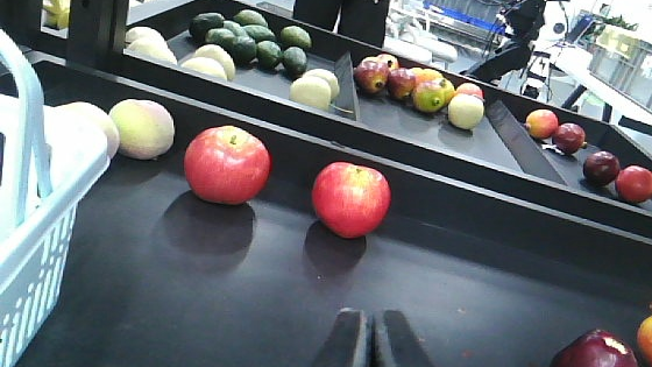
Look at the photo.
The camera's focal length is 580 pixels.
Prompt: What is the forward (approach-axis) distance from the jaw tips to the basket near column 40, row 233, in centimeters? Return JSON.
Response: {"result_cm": 19.2}

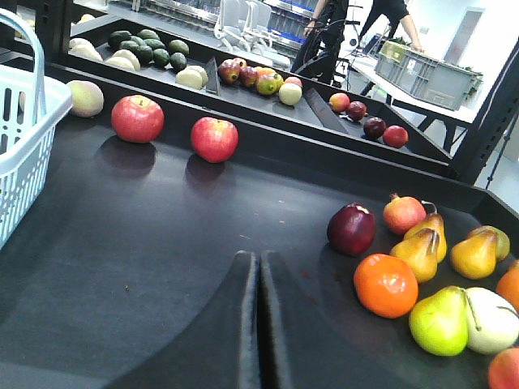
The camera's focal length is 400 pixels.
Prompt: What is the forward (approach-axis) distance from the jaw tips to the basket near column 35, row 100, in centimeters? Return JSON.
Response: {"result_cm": 30.3}

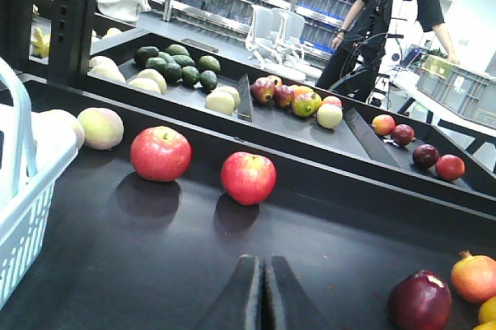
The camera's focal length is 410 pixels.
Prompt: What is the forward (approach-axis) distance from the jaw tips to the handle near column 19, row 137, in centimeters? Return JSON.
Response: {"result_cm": 18.1}

